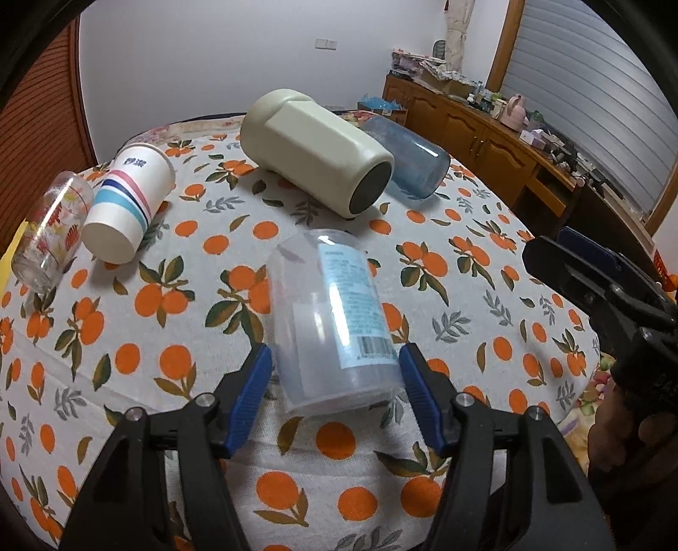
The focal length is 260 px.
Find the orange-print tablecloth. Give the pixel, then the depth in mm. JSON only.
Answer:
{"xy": [445, 271], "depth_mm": 208}

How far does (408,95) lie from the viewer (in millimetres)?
1578

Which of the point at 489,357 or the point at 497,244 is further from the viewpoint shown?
the point at 497,244

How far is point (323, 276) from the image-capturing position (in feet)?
0.363

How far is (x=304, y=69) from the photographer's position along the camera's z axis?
1517mm

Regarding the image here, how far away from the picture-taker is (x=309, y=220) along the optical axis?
0.713ft

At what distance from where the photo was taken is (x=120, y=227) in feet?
0.419

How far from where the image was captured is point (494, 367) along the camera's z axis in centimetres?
15.7

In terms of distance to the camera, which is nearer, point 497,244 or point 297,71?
point 497,244

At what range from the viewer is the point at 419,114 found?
1545mm

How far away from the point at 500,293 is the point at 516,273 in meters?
0.050

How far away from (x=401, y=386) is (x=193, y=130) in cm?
126.8

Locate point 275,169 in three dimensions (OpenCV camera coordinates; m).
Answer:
(-0.057, -0.103, 0.222)

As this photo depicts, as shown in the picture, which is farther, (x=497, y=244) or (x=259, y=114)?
(x=497, y=244)

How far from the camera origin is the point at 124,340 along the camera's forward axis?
122mm

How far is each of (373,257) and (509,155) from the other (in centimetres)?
137.5

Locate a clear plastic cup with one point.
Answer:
(332, 315)

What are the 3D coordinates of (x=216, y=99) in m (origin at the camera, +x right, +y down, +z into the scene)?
(-0.913, -1.373, 1.456)

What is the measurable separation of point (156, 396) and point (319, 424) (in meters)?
0.092
